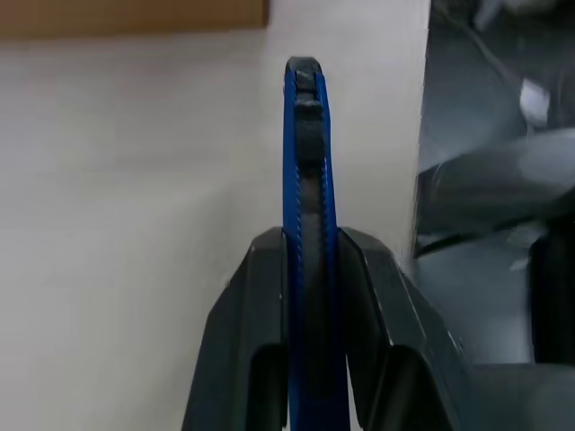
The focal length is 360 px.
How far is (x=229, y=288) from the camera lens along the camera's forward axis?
69mm

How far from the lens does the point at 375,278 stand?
0.067 meters

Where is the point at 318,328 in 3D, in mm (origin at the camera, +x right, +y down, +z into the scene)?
(7, 25, 77)

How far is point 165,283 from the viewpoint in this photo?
0.395 ft

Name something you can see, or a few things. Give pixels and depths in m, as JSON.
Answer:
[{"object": "cutter", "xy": [305, 171], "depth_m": 0.096}]

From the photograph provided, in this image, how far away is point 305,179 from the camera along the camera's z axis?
95 mm

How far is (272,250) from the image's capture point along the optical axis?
78 millimetres

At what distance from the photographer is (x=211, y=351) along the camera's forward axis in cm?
6.0

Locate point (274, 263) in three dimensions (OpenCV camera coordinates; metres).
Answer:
(-0.002, 0.010, 0.073)

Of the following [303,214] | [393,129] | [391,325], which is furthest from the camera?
[393,129]

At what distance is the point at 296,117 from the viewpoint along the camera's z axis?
0.105 metres

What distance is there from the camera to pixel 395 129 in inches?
6.03

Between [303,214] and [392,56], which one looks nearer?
[303,214]

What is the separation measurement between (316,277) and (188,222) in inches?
2.63

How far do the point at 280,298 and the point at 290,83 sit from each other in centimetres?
7.5

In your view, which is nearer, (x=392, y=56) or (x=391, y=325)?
(x=391, y=325)

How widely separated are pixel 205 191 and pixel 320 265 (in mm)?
70
